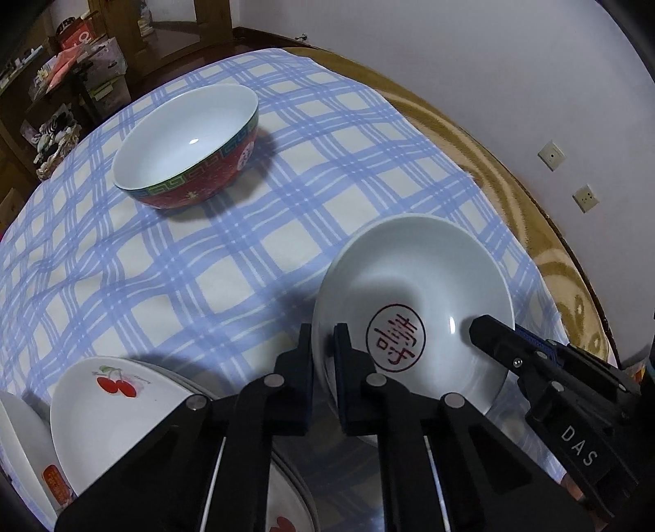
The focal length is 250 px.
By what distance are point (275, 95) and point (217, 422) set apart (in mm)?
272

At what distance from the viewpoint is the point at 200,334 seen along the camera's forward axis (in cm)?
13.0

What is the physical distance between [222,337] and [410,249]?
0.117 metres

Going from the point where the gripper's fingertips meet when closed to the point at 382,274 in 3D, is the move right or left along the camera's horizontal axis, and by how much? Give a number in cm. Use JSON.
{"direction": "right", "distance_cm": 3.3}

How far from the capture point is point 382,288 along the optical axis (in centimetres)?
14.3

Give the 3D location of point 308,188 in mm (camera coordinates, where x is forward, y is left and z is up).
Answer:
(172, 11, 55)

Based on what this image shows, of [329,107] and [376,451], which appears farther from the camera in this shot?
[329,107]

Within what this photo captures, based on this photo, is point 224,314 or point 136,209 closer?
point 224,314

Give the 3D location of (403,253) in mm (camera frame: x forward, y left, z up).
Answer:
(137, -44, 7)

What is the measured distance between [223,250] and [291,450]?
127 mm

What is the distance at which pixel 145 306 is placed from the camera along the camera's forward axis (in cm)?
12.7

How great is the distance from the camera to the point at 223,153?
12.0 cm

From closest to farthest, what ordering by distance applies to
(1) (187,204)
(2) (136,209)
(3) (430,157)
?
1. (1) (187,204)
2. (2) (136,209)
3. (3) (430,157)

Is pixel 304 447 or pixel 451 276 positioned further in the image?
pixel 451 276

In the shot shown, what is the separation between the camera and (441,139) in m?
0.231

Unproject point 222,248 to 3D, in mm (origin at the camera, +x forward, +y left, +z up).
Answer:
(150, 64, 12)

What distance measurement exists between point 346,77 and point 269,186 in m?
0.203

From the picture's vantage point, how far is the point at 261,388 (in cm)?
7.2

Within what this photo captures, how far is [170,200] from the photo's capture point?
124 millimetres

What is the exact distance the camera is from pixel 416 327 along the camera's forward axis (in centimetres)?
14.4

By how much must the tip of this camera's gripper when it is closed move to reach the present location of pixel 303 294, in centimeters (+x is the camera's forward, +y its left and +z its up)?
(1.7, 1.2, 1.8)

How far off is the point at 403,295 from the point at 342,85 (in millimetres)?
245

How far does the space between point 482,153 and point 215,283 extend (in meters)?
0.312

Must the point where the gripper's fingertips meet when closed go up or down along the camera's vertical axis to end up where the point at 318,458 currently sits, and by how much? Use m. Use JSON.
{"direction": "down", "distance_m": 0.073}

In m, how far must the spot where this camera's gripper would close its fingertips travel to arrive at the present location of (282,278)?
0.041

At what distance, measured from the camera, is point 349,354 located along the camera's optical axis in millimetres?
94

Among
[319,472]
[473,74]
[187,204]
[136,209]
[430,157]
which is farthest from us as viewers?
[473,74]
